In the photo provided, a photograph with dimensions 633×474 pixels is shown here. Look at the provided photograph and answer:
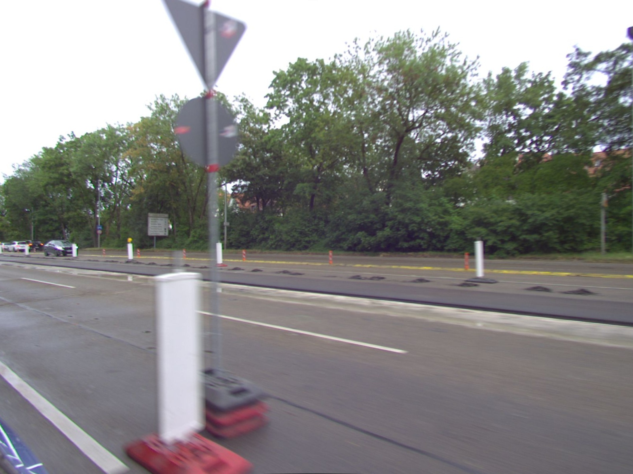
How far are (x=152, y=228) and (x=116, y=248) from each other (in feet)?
37.6

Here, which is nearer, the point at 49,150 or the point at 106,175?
the point at 106,175

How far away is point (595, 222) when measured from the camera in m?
20.1

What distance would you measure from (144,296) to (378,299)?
6.15 m

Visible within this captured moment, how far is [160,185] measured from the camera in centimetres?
4680

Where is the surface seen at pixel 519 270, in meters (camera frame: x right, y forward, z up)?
(8.24, 16.02, -1.33)

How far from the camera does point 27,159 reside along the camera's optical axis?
235ft

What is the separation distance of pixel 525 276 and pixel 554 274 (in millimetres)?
1401

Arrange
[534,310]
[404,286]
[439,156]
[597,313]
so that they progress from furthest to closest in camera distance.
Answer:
[439,156], [404,286], [534,310], [597,313]

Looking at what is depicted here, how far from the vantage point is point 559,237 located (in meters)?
21.0

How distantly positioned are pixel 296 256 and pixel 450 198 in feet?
38.7

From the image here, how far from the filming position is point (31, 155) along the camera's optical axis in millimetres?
71362

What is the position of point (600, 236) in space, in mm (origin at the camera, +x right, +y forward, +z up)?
(14859, 20669, 17)

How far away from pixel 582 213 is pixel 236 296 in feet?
60.2

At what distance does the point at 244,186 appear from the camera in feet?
129

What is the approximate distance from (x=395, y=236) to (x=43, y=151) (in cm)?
6611

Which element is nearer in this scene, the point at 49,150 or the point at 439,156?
the point at 439,156

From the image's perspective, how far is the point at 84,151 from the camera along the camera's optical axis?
4786cm

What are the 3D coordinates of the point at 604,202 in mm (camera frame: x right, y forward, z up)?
(15430, 21153, 1772)

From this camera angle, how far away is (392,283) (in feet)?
40.1

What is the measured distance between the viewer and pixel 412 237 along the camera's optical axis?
85.5ft

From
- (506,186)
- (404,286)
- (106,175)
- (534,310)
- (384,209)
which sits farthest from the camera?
(106,175)

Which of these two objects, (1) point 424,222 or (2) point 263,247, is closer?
(1) point 424,222
